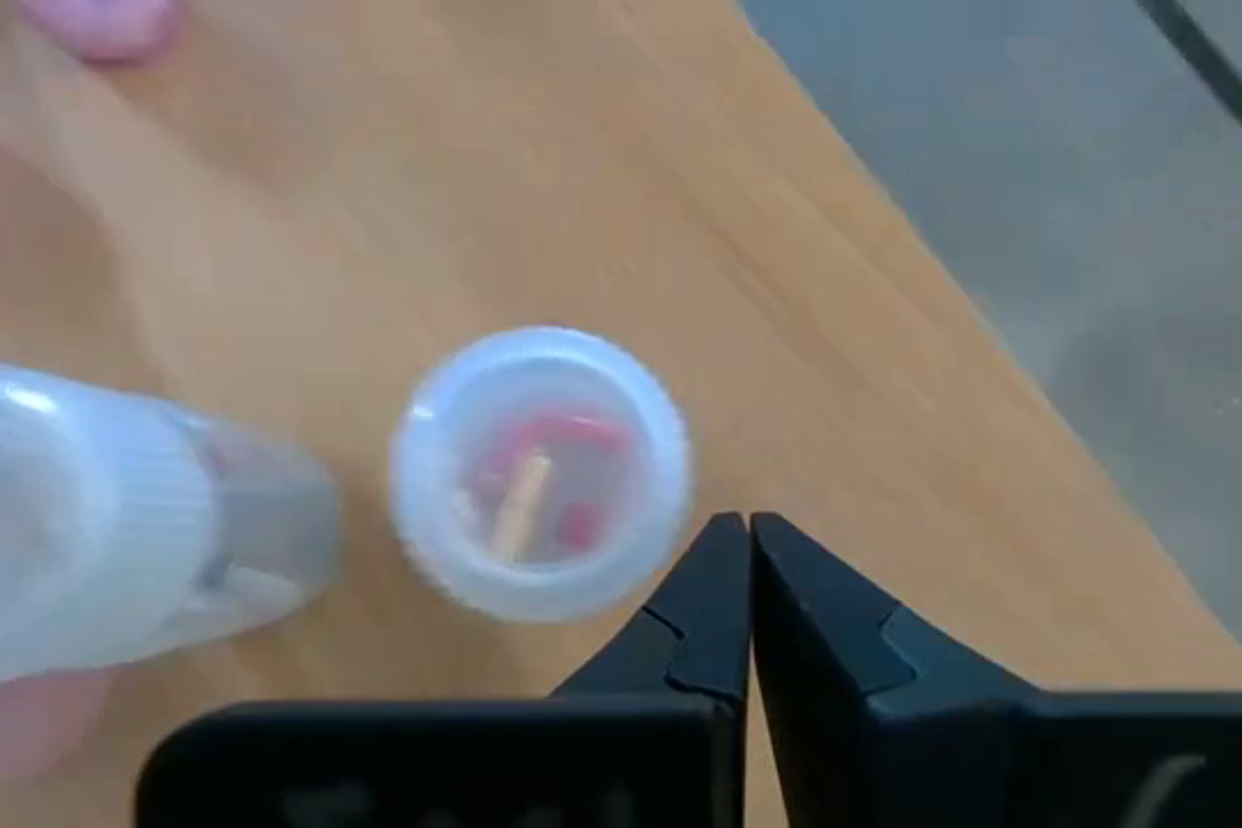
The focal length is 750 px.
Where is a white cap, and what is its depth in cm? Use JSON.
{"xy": [77, 509], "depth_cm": 7.4}
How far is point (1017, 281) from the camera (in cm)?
76.5
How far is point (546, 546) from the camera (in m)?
0.13
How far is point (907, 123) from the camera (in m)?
0.78
